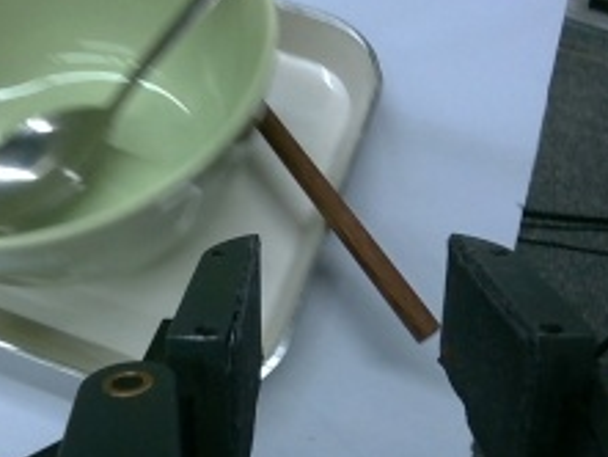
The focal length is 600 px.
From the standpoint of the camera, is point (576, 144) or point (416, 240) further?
point (576, 144)

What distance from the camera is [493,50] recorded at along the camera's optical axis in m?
0.25

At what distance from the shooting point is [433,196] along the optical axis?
0.21m

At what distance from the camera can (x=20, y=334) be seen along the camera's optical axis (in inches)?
6.47

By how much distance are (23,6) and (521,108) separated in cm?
17.9

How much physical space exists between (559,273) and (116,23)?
0.85 metres

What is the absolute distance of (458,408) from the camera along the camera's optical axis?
6.81 inches

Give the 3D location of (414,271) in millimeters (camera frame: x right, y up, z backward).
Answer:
(36, -14, -194)

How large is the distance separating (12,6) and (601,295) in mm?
901

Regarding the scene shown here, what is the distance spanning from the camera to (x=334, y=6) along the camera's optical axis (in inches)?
9.89

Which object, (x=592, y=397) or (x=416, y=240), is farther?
(x=416, y=240)

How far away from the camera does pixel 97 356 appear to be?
0.17 m

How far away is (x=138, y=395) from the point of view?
6.7 cm

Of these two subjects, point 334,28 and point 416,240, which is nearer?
point 416,240

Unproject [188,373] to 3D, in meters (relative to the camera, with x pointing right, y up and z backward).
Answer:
(-0.014, -0.018, -0.073)

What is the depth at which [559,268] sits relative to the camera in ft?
2.97

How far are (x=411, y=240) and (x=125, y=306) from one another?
0.308 ft

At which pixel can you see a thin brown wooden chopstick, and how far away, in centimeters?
(348, 238), 17.2 centimeters
